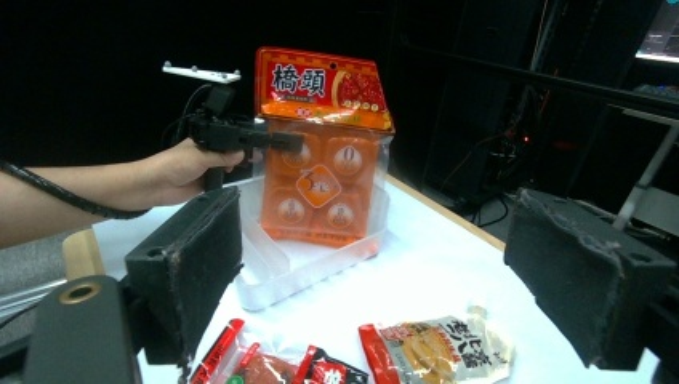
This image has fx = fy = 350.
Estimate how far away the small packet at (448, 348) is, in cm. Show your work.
True span ≈ 16.0 cm
Opposite edges: (364, 348), (511, 348)
Apparent span = 511 - 364 = 147 px
Distance = focal length · true span / apparent span = 350 · 16.0 / 147 = 38.1 cm
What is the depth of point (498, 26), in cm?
144.5
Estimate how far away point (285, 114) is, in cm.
43.7
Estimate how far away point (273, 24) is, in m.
1.24
